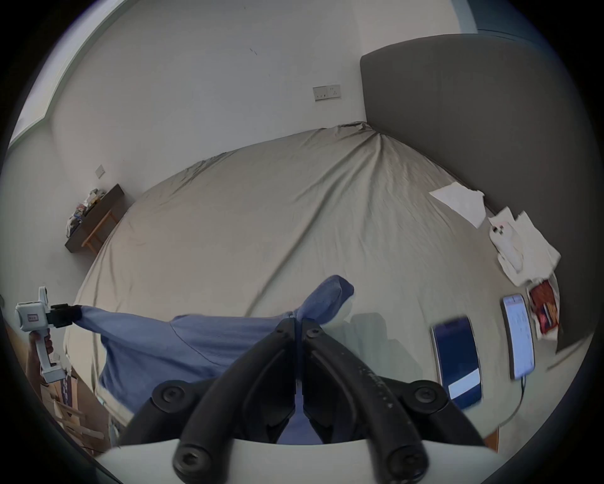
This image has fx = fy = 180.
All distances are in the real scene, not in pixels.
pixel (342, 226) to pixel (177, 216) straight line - 0.640 meters
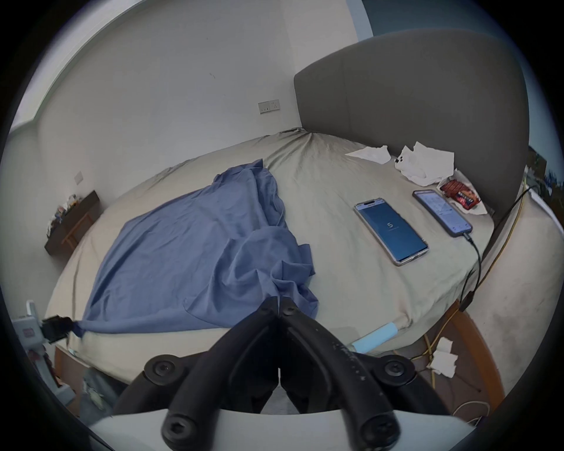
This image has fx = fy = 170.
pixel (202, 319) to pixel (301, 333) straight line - 0.184 meters
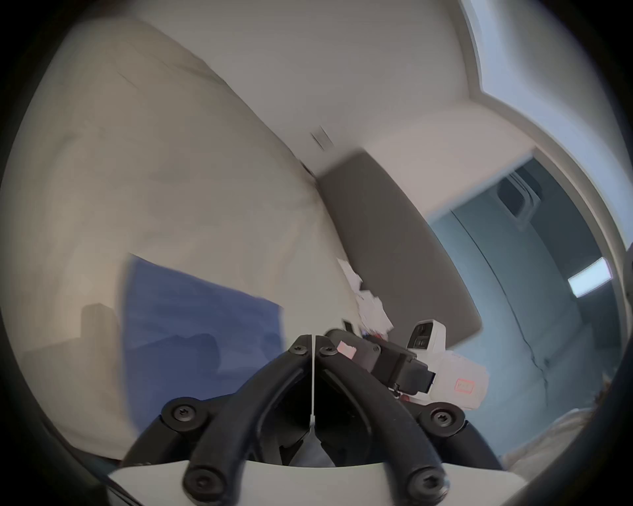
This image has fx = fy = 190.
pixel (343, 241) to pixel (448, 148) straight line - 1.109 meters
